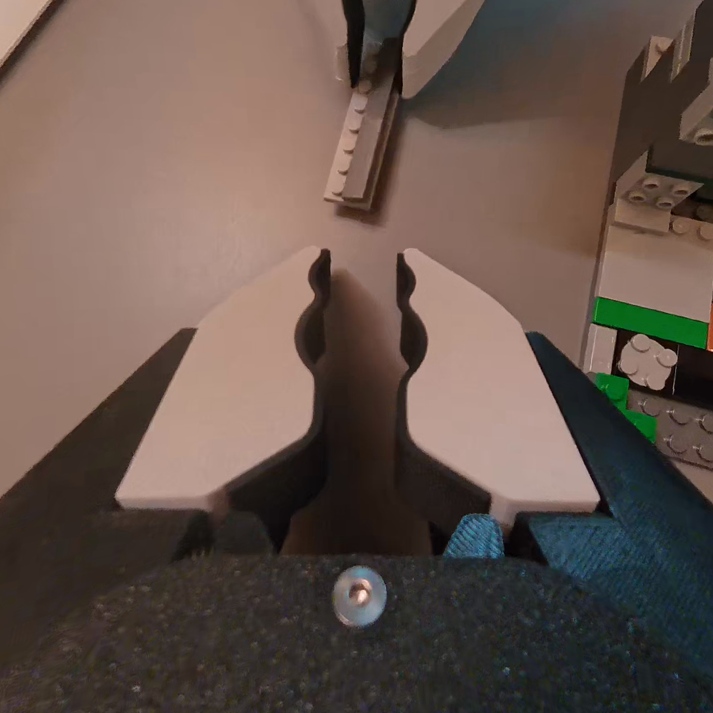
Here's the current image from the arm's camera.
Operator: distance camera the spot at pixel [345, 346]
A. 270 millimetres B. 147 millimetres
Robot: B
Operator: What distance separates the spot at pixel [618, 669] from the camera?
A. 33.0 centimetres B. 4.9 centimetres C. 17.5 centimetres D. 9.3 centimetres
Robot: B
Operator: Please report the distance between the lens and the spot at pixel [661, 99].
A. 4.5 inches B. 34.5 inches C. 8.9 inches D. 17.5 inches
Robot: A
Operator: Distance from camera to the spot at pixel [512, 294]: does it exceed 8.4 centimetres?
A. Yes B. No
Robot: A
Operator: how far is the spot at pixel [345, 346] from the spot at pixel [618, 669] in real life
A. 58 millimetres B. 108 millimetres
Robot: B
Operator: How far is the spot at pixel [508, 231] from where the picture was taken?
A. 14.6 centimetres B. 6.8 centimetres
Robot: A
